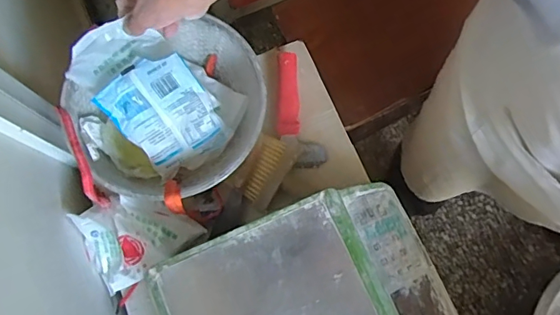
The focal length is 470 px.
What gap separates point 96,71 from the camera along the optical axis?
0.58 meters

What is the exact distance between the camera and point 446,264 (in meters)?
1.24

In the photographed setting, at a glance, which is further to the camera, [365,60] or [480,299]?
[480,299]

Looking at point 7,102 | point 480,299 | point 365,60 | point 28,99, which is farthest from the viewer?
point 480,299

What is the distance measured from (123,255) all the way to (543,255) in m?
1.08

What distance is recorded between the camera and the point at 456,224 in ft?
4.12

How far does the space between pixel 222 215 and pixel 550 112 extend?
401 mm

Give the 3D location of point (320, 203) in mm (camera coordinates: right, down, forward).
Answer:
(47, 52, 541)

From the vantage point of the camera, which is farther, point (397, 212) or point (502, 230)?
point (502, 230)

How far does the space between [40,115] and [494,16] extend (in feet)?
1.76

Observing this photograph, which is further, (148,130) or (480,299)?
(480,299)

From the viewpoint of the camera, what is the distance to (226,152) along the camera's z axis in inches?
25.62

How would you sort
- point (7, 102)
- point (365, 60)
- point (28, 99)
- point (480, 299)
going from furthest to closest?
point (480, 299) → point (365, 60) → point (28, 99) → point (7, 102)

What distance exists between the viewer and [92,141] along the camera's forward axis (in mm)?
596

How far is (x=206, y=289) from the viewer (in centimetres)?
51.4

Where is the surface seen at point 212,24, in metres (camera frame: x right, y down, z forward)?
(-0.088, -0.173, 0.615)

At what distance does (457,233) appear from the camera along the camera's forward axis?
4.110 feet

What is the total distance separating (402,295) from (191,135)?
0.32m

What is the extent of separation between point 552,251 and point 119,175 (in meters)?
1.12

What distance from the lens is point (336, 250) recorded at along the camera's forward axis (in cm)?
52.9

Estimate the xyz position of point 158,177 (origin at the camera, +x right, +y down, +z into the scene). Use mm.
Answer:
(-161, 26, 626)

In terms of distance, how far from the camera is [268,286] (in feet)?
1.71

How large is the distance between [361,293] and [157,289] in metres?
0.22
